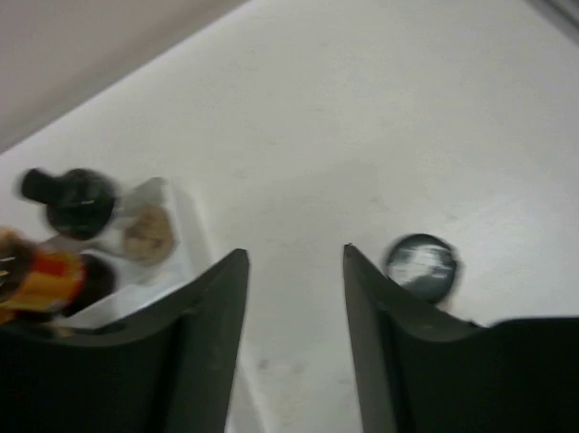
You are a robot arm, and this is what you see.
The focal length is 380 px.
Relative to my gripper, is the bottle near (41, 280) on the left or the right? Left!
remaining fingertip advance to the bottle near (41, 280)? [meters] Approximately 0.07m.
